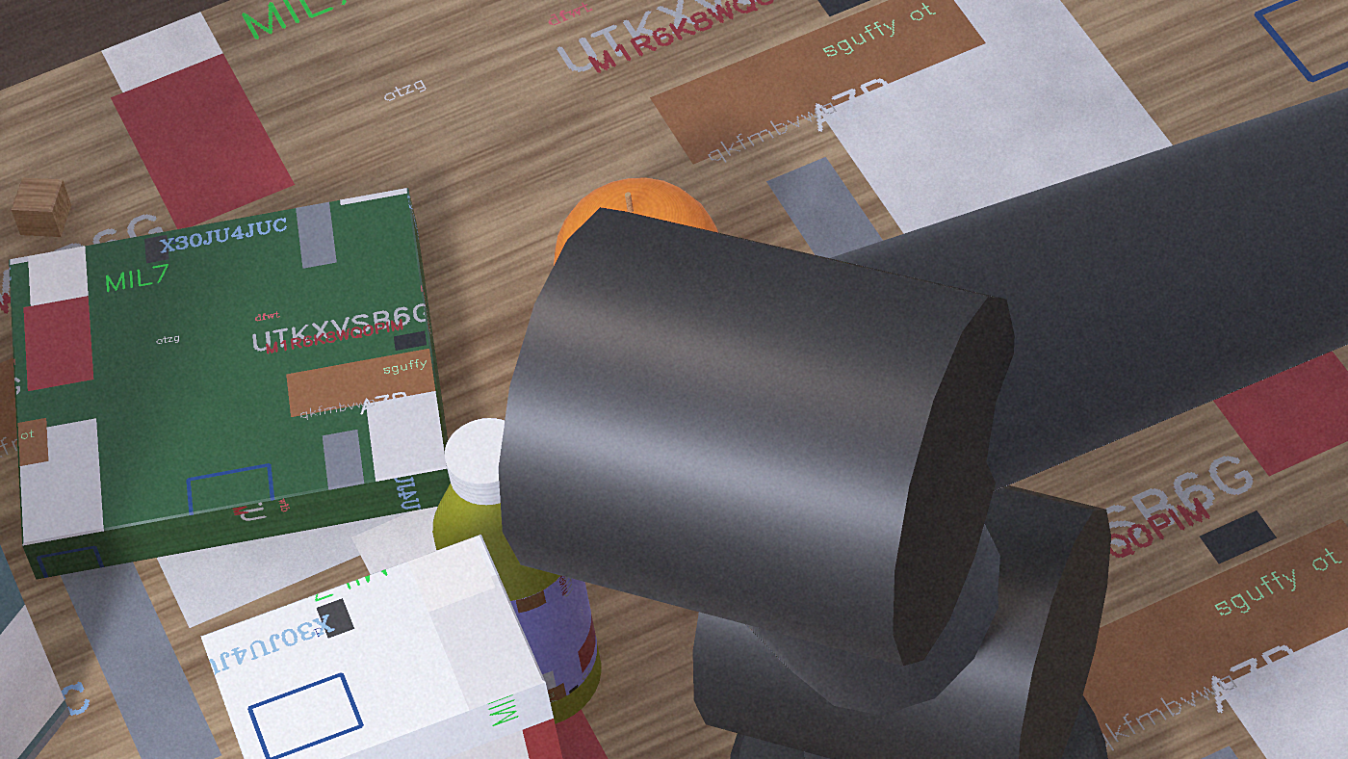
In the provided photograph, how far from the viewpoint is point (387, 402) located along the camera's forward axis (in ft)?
4.885

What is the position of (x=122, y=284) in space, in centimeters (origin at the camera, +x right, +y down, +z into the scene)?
(-23.6, -4.1, 154.3)

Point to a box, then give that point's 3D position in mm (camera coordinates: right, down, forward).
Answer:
(224, 383), at (-187, 2, 1504)

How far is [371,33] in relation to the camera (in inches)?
65.28

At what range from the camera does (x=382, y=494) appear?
147.2 cm

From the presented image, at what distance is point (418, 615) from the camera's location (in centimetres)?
124.1

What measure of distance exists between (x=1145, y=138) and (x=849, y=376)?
2.039 ft

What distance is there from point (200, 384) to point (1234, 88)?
0.470 metres

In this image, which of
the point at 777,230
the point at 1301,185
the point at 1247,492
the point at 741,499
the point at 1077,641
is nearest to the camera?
the point at 741,499

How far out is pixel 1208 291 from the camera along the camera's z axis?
1.120m

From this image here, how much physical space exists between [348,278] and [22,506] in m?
0.170

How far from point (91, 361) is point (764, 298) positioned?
0.584 meters

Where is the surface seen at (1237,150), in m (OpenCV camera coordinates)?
(0.183, -0.074, 1.171)

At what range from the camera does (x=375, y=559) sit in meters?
1.471

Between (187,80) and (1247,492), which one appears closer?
(1247,492)

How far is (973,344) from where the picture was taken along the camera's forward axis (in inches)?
39.49

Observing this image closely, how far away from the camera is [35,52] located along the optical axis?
273.2 centimetres

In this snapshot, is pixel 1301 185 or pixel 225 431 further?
pixel 225 431
